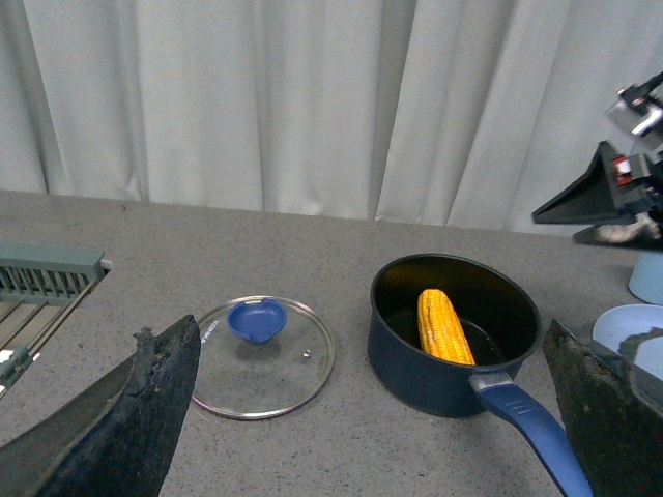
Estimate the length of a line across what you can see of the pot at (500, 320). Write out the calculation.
True size ≈ 13.6 cm
Edge pixels: (465, 416), (531, 302)
Size in the image = sqrt((531 - 465)^2 + (416 - 302)^2) = 132 px
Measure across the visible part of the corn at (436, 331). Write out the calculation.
True size ≈ 4.6 cm
Edge pixels: (420, 338), (460, 323)
Size in the image = sqrt((460 - 420)^2 + (338 - 323)^2) = 43 px
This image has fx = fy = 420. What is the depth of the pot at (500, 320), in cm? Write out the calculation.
Distance from the camera = focal length * true size / size in the image = 420 * 13.6 / 132 = 43.3 cm
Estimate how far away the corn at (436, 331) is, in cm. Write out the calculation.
Distance from the camera = focal length * true size / size in the image = 420 * 4.6 / 43 = 44.9 cm
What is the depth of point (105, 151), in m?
0.683
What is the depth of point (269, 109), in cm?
63.8
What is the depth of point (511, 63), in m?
0.558
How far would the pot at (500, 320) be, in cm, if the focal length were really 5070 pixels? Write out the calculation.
Distance from the camera = focal length * true size / size in the image = 5070 * 13.6 / 132 = 522.4 cm
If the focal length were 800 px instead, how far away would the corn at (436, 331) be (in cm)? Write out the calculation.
Distance from the camera = focal length * true size / size in the image = 800 * 4.6 / 43 = 85.6 cm
